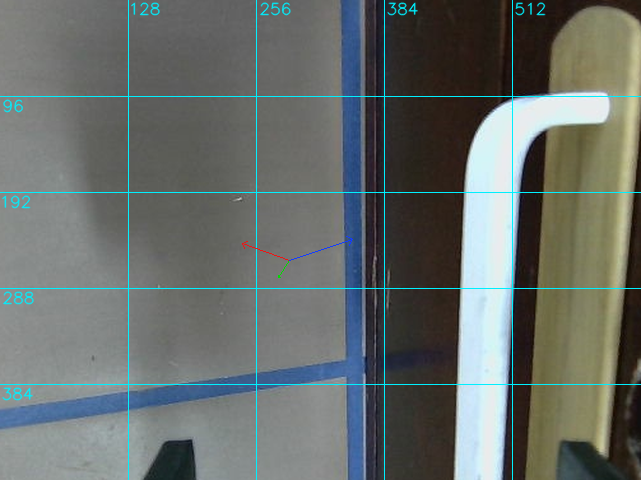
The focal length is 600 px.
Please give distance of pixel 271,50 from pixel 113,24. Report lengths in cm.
7.4
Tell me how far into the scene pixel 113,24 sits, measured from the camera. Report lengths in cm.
27.5
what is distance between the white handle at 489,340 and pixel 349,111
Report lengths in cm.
18.1
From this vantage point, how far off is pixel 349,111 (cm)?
30.7
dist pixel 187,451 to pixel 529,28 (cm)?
15.0
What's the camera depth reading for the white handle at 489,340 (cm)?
15.3
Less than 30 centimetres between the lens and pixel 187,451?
yes
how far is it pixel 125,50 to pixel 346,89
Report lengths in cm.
10.7
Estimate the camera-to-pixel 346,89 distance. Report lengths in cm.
30.5
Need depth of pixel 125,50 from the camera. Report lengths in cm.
27.9
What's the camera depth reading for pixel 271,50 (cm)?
29.7
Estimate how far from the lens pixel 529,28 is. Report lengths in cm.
17.8
